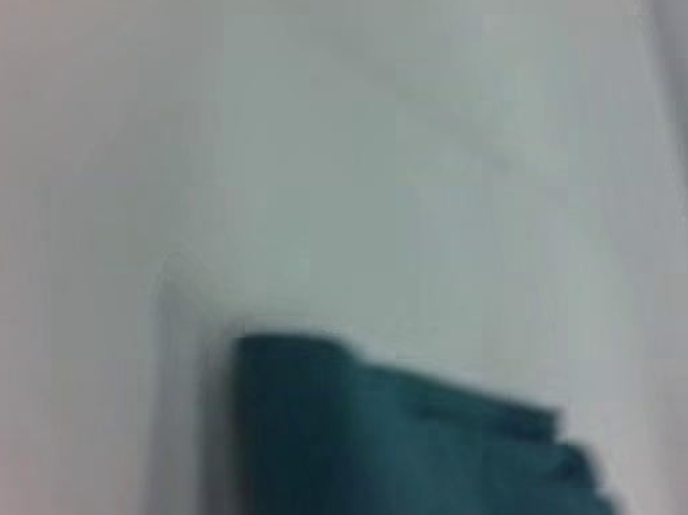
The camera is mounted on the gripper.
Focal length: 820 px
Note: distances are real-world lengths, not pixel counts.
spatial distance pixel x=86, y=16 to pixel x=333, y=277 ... 0.141 meters
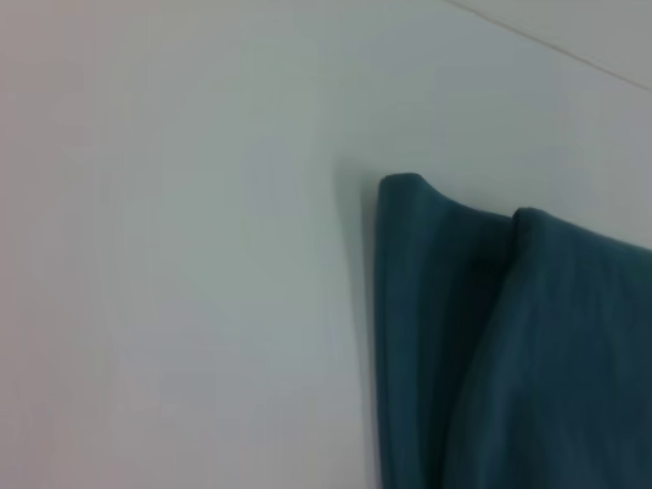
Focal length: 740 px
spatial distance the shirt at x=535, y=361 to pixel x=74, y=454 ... 0.142 meters
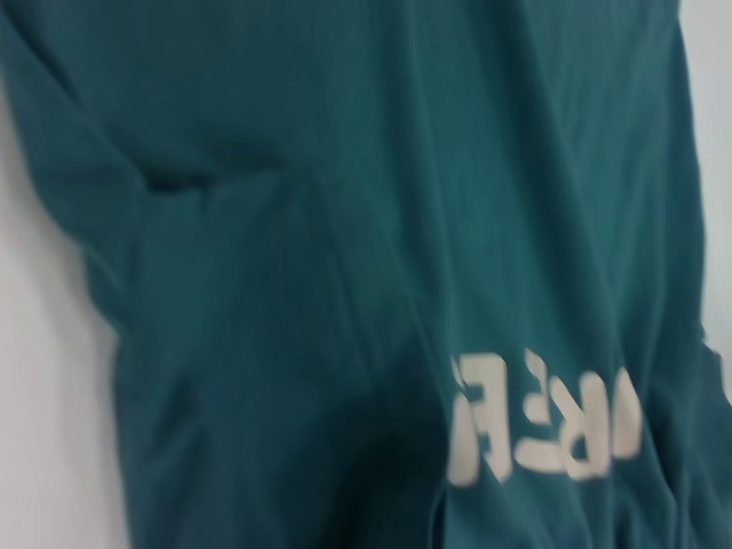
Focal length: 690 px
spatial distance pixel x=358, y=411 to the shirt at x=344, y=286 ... 0.044 meters
